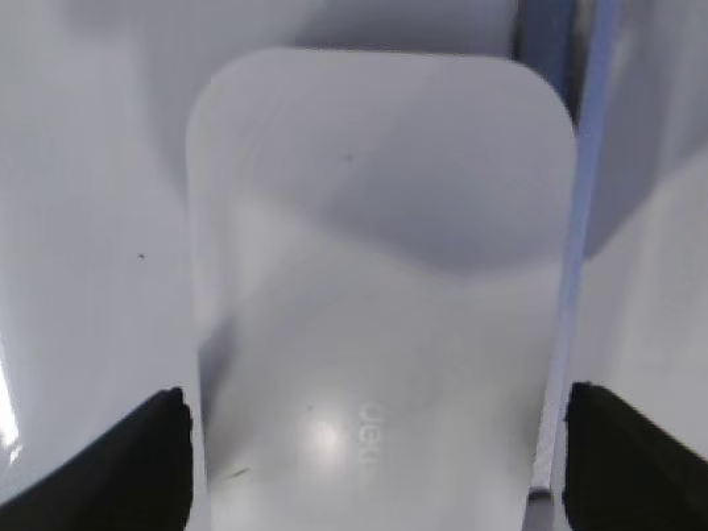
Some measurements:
Question: Which direction along each gripper axis, and how far, to get the fingertips on the eraser?
1: 0.1 cm right, 2.2 cm up and 0.3 cm back
2: 0.1 cm right, 2.2 cm down and 0.3 cm back
Answer: 1

